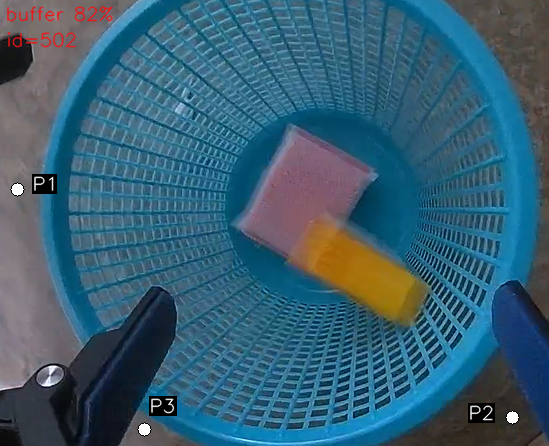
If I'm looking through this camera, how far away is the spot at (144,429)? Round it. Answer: ~48 cm
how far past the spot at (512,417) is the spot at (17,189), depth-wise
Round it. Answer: ~13 cm
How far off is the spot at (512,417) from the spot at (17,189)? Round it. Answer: ~66 cm
